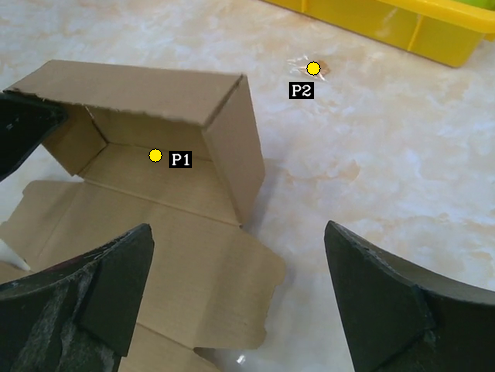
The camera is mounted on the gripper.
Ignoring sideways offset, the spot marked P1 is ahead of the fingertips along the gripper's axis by 13.4 cm.
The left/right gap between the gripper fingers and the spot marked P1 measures 8.6 cm to the left.
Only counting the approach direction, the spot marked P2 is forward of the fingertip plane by 21.8 cm.
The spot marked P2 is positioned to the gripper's right.
